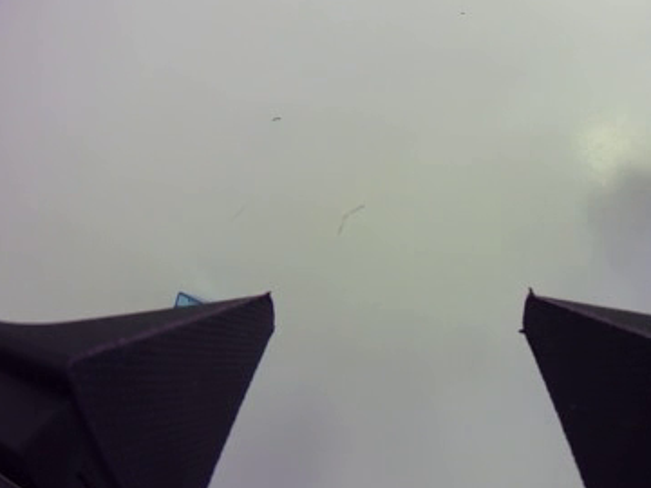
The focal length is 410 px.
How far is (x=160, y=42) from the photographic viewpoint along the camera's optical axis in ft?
0.923

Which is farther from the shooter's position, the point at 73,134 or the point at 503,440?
the point at 73,134

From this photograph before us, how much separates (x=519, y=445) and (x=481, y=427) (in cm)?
2.4

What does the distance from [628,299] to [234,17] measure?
1.071 feet

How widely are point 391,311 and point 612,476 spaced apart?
15.2cm

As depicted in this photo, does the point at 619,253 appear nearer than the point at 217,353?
No

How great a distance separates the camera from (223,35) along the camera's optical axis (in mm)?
269

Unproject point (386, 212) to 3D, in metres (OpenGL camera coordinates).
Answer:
(0.032, 0.017, -0.218)

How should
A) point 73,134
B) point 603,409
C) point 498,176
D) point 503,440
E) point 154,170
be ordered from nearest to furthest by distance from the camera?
1. point 603,409
2. point 503,440
3. point 498,176
4. point 154,170
5. point 73,134

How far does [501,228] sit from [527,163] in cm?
4.2

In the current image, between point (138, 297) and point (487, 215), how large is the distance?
0.696 feet

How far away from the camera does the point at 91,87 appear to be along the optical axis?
0.944 feet

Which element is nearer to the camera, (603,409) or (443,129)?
(603,409)

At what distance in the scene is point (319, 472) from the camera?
0.197 m

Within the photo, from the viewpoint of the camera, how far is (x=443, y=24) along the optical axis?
0.237 meters

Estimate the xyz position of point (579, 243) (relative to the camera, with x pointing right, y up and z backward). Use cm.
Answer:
(13.7, -0.2, -19.4)

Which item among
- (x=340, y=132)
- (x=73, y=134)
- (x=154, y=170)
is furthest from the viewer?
(x=73, y=134)

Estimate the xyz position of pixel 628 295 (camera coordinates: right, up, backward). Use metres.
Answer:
(0.165, -0.034, -0.181)

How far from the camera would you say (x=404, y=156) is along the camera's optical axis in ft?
0.732

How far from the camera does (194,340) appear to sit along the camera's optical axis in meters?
0.079

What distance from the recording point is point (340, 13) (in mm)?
253

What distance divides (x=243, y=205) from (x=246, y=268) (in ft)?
0.121

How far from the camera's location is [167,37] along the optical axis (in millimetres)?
281
